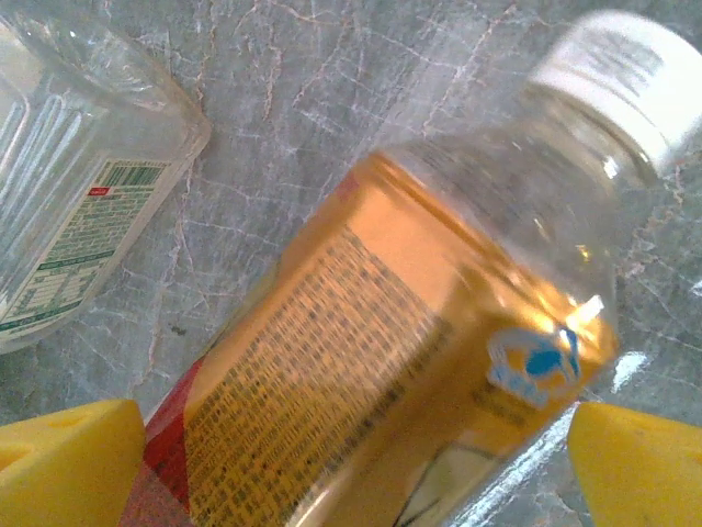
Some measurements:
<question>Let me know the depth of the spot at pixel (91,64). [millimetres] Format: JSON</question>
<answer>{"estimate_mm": 115}</answer>
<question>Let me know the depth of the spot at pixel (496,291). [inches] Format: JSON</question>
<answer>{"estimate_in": 2.5}</answer>
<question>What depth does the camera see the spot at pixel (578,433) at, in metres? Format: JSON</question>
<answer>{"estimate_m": 0.091}</answer>
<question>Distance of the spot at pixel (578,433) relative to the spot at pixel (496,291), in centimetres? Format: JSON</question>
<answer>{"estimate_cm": 5.0}</answer>
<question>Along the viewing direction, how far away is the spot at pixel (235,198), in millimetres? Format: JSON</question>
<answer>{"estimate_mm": 147}</answer>
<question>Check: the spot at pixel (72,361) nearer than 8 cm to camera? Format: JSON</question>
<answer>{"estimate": false}</answer>
